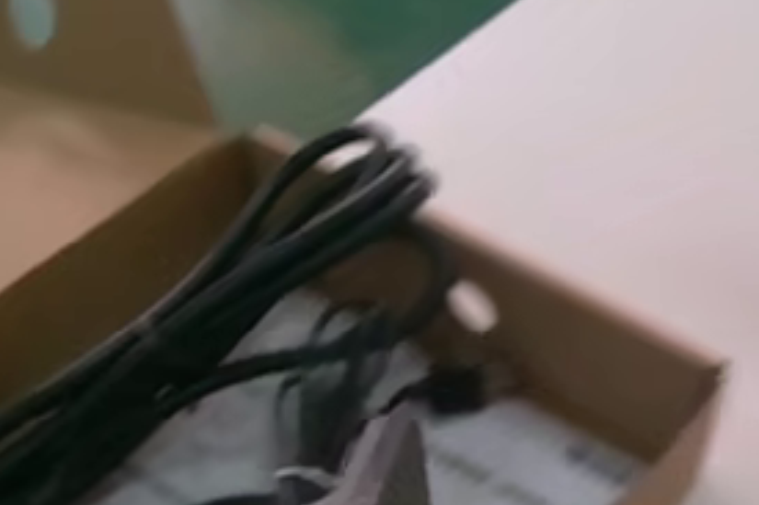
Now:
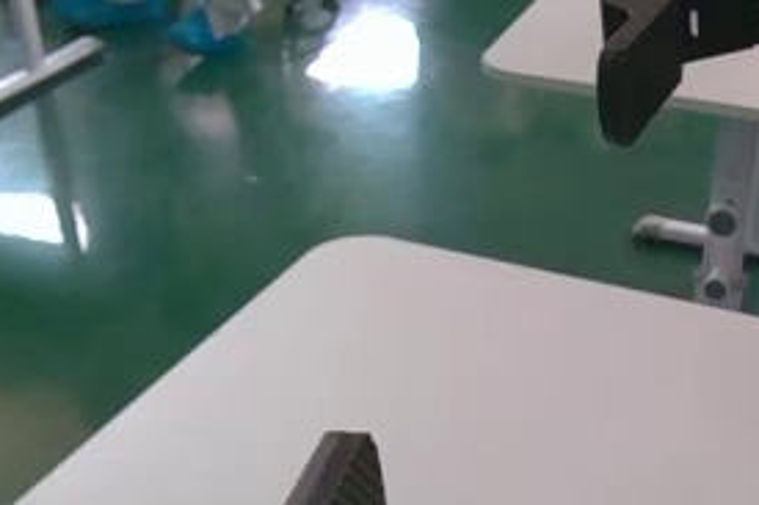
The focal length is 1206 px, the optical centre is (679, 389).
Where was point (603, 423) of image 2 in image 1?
out of view
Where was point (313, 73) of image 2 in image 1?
out of view
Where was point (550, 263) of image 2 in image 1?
out of view
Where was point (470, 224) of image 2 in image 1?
out of view
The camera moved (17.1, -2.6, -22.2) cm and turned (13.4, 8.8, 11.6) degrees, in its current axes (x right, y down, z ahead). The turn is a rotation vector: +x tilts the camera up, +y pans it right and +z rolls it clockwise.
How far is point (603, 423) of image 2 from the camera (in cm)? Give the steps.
In image 1: out of view, so can't triangulate
Estimated depth ≈ 80.1 cm
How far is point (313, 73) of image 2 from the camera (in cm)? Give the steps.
In image 1: out of view, so can't triangulate
Estimated depth ≈ 319.2 cm
